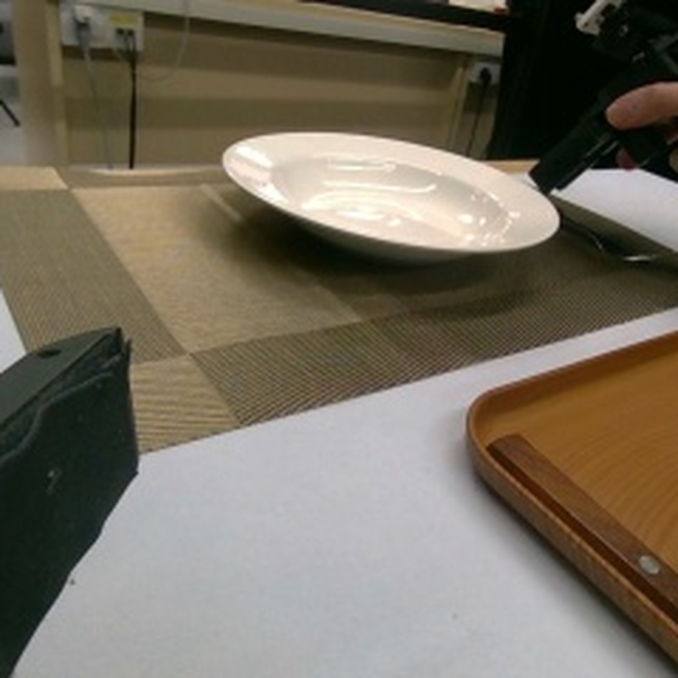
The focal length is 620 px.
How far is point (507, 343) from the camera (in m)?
0.309
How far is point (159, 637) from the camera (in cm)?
14.9
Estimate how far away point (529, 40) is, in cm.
157.6
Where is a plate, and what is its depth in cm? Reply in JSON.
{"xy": [402, 201], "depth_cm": 44.5}
